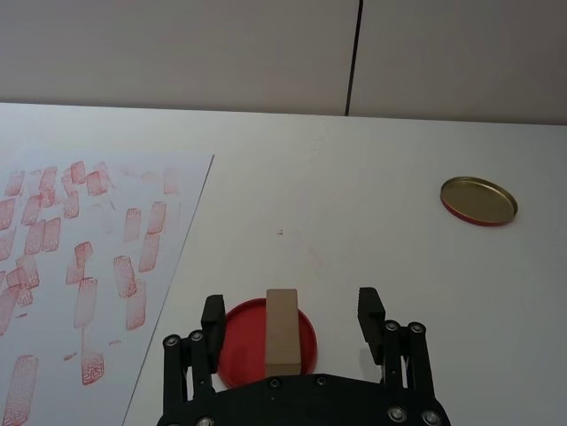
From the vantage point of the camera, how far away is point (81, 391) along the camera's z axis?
20.8 centimetres

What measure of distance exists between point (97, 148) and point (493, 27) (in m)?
0.458

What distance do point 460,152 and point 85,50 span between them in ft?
1.507

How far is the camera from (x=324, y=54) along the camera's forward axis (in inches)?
16.09

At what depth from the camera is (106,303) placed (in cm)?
25.4

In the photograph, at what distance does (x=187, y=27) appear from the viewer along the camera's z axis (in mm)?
397

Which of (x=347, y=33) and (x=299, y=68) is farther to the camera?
(x=299, y=68)

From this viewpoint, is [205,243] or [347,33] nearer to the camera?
[205,243]

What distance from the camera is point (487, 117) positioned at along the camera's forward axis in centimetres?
44.8

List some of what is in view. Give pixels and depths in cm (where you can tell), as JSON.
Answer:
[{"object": "round red ink-pad dish", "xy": [307, 344], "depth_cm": 22.4}, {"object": "round gold lid", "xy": [478, 201], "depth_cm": 33.2}, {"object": "stamp", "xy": [282, 333]}]

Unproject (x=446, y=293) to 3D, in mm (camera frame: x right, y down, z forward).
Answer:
(124, 60, 262)

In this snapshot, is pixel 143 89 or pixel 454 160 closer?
pixel 454 160

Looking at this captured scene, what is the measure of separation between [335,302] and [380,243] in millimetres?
73

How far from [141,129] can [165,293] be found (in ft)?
0.789

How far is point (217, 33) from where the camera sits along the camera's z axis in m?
0.399

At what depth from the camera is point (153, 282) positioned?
0.268 meters

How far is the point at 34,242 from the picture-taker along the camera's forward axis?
0.959 feet

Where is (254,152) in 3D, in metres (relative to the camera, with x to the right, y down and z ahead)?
(-0.031, -0.068, 0.387)
